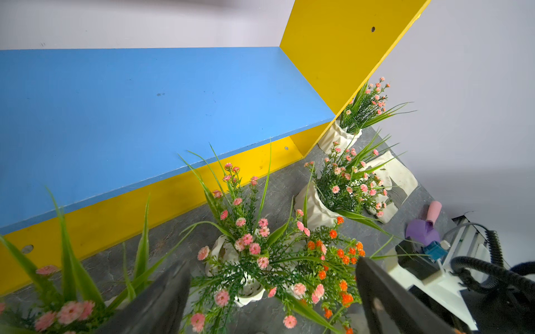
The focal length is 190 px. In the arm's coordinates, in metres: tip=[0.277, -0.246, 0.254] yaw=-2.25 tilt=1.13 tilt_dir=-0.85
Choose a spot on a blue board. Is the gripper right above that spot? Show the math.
Blue board: pixel (103, 113)
Where the gripper would land: (234, 287)
Offset right in the image ≈ -0.165 m
Offset up in the image ≈ 0.152 m
Image right, in the arm's axes = (cos(yaw), sin(yaw)) = (cos(-2.25), sin(-2.25)) = (-0.628, -0.778)
Image up, in the arm's axes = (-sin(yaw), cos(yaw)) = (0.778, -0.628)
Move = offset right × image right + offset up × image up = -0.165 × (-0.628, -0.778) + 0.152 × (0.778, -0.628) = (0.222, 0.033) m
Target = tip + move = (0.277, -0.246) + (0.222, 0.033) = (0.499, -0.213) m
Length of the move = √(0.222² + 0.033²) = 0.224 m
Lined up (within 0.02 m)? 0.224 ≥ 0.02, so no
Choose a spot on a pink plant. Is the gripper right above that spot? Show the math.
Pink plant: pixel (221, 297)
Where the gripper would land: (234, 287)
Offset right in the image ≈ -0.012 m
Offset up in the image ≈ -0.007 m
Image right, in the arm's axes = (cos(yaw), sin(yaw)) = (cos(-2.25), sin(-2.25)) = (-0.628, -0.778)
Image up, in the arm's axes = (-sin(yaw), cos(yaw)) = (0.778, -0.628)
Move = offset right × image right + offset up × image up = -0.012 × (-0.628, -0.778) + (-0.007) × (0.778, -0.628) = (0.002, 0.014) m
Target = tip + move = (0.277, -0.246) + (0.002, 0.014) = (0.279, -0.232) m
Length of the move = √(0.002² + 0.014²) = 0.014 m
Lined up (within 0.02 m)? 0.014 < 0.02, so yes
